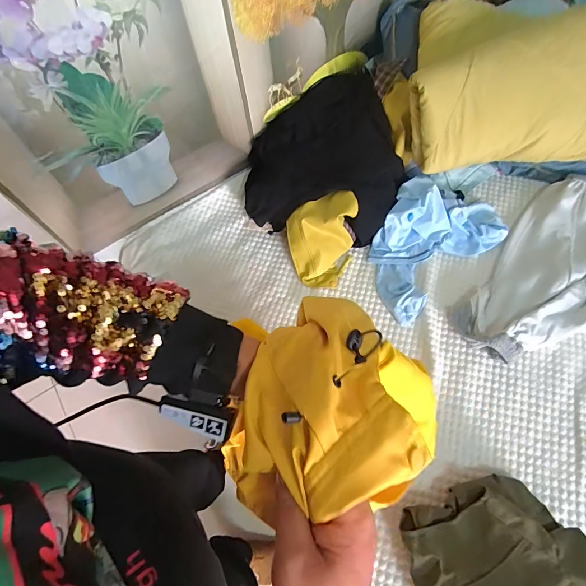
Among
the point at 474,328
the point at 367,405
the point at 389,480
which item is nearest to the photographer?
the point at 389,480

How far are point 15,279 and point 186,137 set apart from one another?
0.794 m

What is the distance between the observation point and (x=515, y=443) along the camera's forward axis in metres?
0.806

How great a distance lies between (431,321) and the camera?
928 mm

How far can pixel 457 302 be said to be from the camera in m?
0.946

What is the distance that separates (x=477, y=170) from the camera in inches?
43.62

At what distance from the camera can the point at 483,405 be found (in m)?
0.847

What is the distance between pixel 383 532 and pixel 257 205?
0.834 metres

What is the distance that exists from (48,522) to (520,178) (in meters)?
1.303

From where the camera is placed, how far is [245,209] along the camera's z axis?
43.27 inches

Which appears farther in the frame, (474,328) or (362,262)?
(362,262)

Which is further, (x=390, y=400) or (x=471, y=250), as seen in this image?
(x=471, y=250)

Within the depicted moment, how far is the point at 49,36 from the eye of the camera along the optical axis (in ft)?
2.091

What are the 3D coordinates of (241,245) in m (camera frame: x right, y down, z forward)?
(-0.153, -0.141, 1.082)

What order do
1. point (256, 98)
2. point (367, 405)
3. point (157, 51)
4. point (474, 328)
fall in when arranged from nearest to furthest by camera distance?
point (367, 405)
point (157, 51)
point (474, 328)
point (256, 98)

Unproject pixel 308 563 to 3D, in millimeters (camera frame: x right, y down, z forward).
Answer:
(9, 164, 223)

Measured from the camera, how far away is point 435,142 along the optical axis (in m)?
0.887

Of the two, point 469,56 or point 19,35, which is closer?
point 19,35

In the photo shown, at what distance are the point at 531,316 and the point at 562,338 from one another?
0.111 meters

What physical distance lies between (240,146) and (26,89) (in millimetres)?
511

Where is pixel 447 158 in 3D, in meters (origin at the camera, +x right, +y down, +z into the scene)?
(0.391, -0.338, 0.926)

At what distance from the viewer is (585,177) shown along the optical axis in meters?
1.057

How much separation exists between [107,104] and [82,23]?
152 mm
